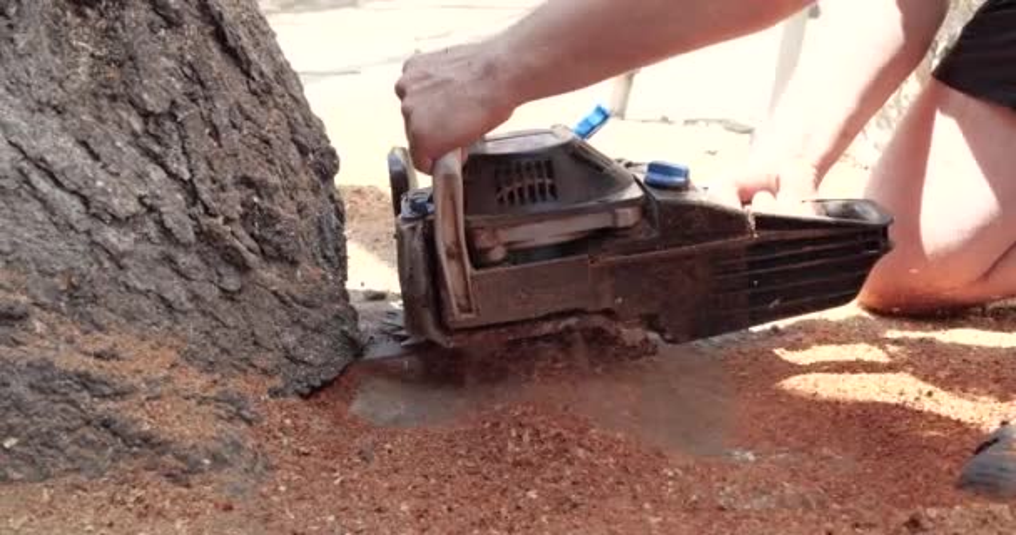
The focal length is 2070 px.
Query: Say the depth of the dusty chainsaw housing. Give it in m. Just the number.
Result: 1.73
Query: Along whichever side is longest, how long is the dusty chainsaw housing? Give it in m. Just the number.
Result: 0.40
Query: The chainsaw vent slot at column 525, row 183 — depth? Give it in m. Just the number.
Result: 1.72
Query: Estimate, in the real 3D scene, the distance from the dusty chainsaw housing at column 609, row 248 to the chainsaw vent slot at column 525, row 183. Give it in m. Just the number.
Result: 0.09
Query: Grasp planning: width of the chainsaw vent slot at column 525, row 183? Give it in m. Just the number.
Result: 0.05
